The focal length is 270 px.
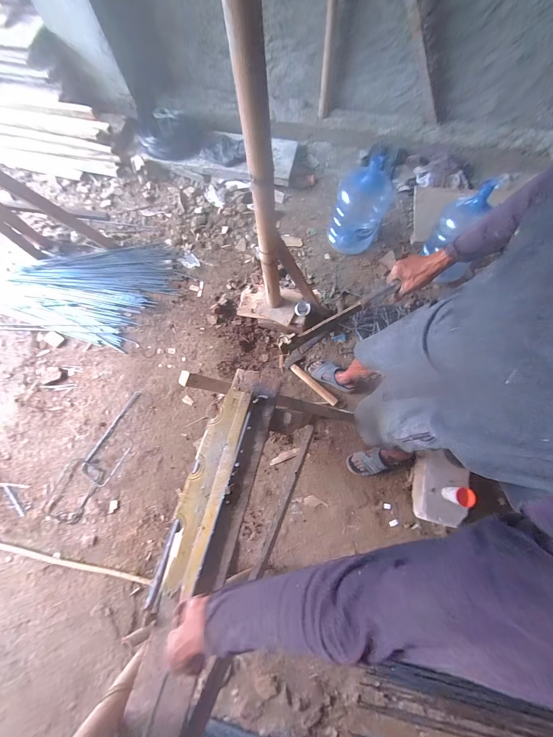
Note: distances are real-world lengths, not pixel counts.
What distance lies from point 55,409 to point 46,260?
3.361 ft

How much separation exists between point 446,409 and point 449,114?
227.6cm

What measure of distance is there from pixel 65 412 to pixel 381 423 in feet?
5.118

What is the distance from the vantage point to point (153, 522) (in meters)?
1.310

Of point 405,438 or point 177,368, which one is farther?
point 177,368

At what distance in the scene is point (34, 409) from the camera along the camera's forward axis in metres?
1.452

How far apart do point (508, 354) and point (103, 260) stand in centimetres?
209.3

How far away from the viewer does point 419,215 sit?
180.1 centimetres

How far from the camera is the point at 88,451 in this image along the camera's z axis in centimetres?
135.7

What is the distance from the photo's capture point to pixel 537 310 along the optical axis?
0.212 meters

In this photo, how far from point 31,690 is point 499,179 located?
3.733m

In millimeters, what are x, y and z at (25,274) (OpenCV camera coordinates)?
(-1610, -604, 1735)

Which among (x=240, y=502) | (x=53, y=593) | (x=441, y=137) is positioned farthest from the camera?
(x=441, y=137)

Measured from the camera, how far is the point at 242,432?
2.041ft

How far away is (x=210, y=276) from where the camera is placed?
1.700 metres

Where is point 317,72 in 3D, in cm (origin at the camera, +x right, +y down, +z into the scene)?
(25.0, -181.7, 166.2)

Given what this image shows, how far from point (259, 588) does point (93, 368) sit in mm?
1565

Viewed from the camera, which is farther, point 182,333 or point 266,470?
point 182,333

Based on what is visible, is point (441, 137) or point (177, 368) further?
point (441, 137)

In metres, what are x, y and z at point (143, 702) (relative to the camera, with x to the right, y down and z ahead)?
(-0.257, 0.649, 0.526)

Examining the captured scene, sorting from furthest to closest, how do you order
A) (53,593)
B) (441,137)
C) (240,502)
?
(441,137) → (53,593) → (240,502)

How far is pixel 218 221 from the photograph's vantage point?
6.035 feet

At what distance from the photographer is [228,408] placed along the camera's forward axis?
0.641m
